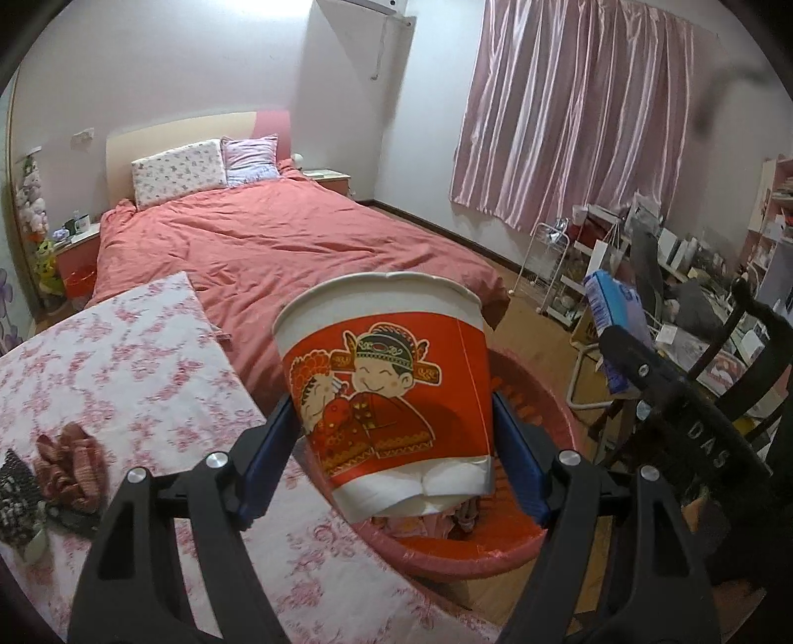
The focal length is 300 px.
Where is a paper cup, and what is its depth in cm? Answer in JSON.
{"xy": [384, 356], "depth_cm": 9.3}
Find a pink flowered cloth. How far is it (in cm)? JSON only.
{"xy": [139, 370], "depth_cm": 22.9}
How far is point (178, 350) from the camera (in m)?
0.263
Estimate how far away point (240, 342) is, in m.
0.615
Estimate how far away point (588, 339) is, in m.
1.568
